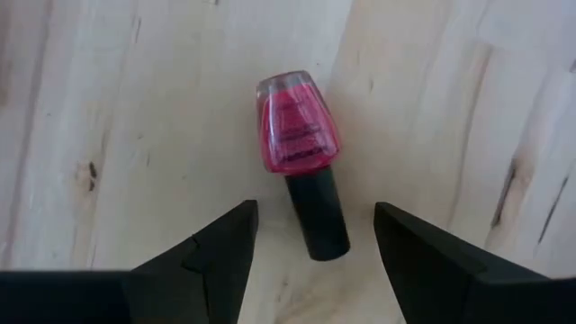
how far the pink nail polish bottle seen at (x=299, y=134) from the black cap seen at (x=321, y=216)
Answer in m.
0.029 m
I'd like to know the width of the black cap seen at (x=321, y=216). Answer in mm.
15 mm
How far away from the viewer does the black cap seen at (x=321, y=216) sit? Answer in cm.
9.7 cm
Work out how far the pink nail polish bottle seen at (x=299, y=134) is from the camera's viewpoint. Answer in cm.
8.9 cm
